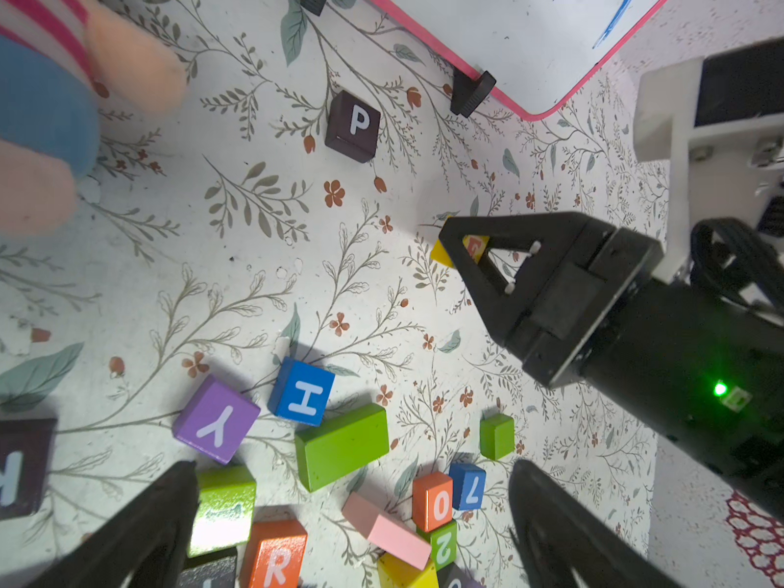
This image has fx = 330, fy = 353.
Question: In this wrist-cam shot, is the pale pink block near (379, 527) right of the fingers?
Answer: Yes

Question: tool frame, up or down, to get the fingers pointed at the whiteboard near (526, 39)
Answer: To aim directly at the whiteboard near (526, 39), the end effector must shift, in its own frame, up.

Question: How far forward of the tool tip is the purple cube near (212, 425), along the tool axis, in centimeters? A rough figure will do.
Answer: Roughly 5 cm ahead of the tips.

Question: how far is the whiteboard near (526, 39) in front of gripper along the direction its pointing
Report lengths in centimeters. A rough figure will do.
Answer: 24 cm or so.

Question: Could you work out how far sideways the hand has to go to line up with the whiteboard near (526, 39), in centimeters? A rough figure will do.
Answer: For the whiteboard near (526, 39): 12 cm to the right.

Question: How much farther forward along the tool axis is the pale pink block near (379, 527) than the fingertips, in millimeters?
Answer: 52 mm more.

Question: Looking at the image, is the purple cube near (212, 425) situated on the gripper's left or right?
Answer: Left for the purple cube near (212, 425).

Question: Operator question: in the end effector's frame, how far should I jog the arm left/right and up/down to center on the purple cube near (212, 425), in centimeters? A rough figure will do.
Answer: The sideways and vertical offset from the gripper's axis to the purple cube near (212, 425) is 7 cm to the left and 4 cm down.

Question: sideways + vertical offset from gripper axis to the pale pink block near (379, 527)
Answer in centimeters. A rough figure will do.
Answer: To center the pale pink block near (379, 527) on the tool axis, the gripper moves 1 cm to the right and 12 cm down.

